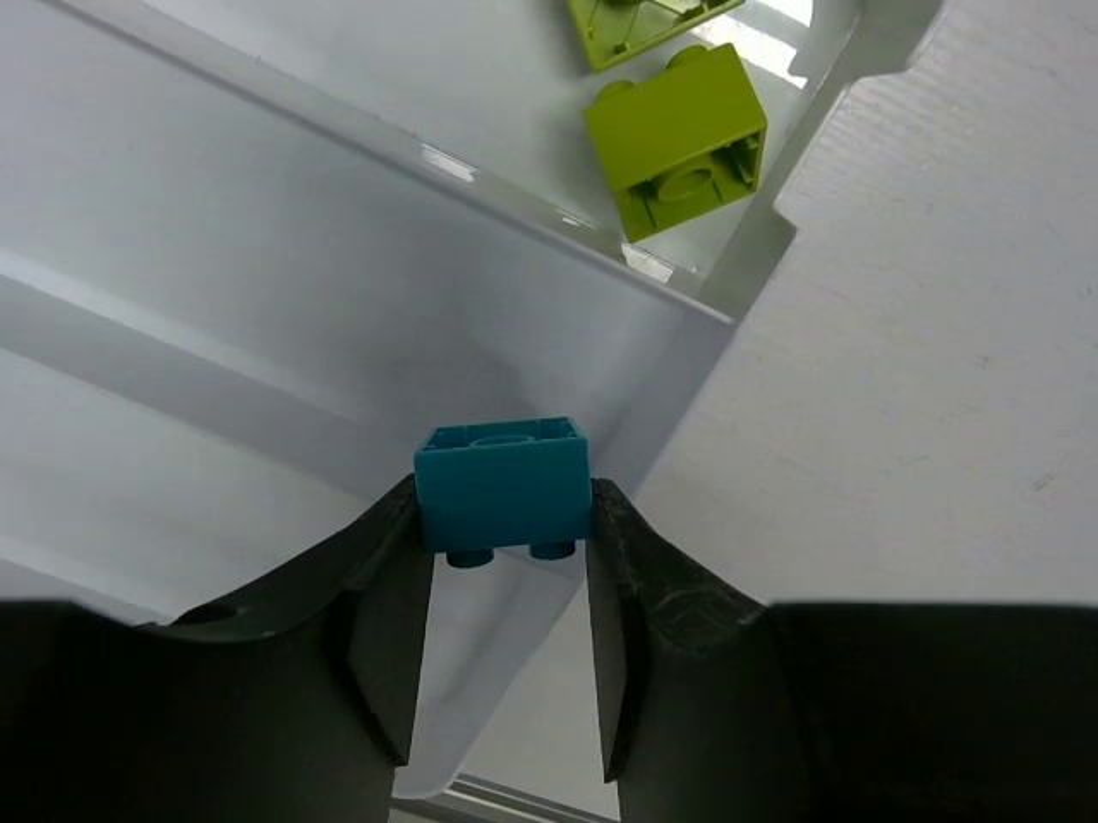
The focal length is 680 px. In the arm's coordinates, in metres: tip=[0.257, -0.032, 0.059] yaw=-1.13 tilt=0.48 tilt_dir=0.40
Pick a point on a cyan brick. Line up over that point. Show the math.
Cyan brick: pixel (501, 489)
Spot straight below the gripper: (511, 493)
Error right in the image ≈ 0.000 m
Error up in the image ≈ 0.013 m
Image right, in the arm's axes = (cos(yaw), sin(yaw)) = (cos(-1.13), sin(-1.13)) = (0.427, -0.904)
Image up, in the arm's axes = (-sin(yaw), cos(yaw)) = (0.904, 0.427)
Move = error right · image right + error up · image up = 0.000 · (0.427, -0.904) + 0.013 · (0.904, 0.427) = (0.012, 0.006) m
Target = tip + move = (0.257, -0.032) + (0.012, 0.006) = (0.269, -0.026) m
Distance to move = √(0.012² + 0.006²) = 0.013 m
Lined up before moving (within 0.02 m)? 0.013 < 0.02, so yes
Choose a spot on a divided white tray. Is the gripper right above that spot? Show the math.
Divided white tray: pixel (208, 225)
Spot straight below the gripper: (511, 493)
Error right in the image ≈ -0.078 m
Error up in the image ≈ 0.052 m
Image right, in the arm's axes = (cos(yaw), sin(yaw)) = (cos(-1.13), sin(-1.13)) = (0.427, -0.904)
Image up, in the arm's axes = (-sin(yaw), cos(yaw)) = (0.904, 0.427)
Move = error right · image right + error up · image up = -0.078 · (0.427, -0.904) + 0.052 · (0.904, 0.427) = (0.014, 0.093) m
Target = tip + move = (0.257, -0.032) + (0.014, 0.093) = (0.271, 0.061) m
Distance to move = √(0.014² + 0.093²) = 0.094 m
Lined up (within 0.02 m)? 0.094 ≥ 0.02, so no
